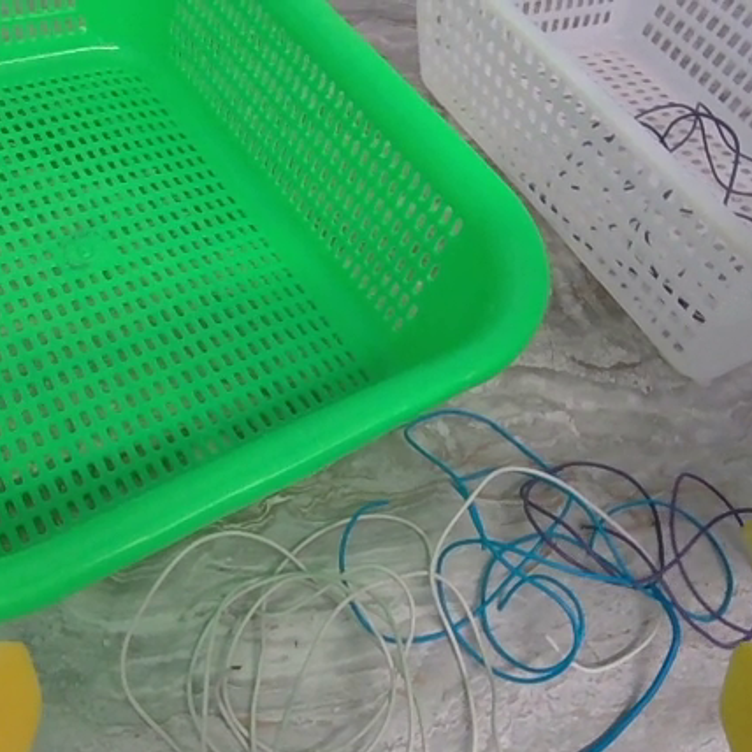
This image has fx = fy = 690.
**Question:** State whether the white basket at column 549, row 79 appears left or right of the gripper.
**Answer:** Right!

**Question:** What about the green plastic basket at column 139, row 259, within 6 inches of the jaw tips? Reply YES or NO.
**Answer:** NO.

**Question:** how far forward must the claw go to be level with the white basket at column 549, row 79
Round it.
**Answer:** 29 centimeters or so.

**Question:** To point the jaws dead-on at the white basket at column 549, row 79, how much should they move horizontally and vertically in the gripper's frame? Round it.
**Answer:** Move 8 centimeters right and 8 centimeters up.

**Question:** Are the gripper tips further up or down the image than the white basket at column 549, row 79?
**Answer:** In the image, the gripper tips appear further down.

